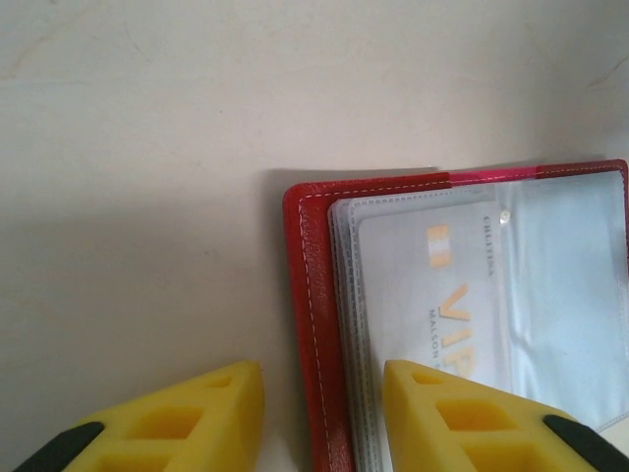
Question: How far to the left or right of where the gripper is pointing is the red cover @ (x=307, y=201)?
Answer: left 0.4 cm

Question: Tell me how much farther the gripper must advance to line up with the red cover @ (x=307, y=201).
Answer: around 1.9 cm

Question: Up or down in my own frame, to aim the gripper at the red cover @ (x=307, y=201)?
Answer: up

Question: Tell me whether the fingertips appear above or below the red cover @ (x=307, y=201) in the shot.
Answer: below

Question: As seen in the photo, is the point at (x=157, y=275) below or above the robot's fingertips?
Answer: above

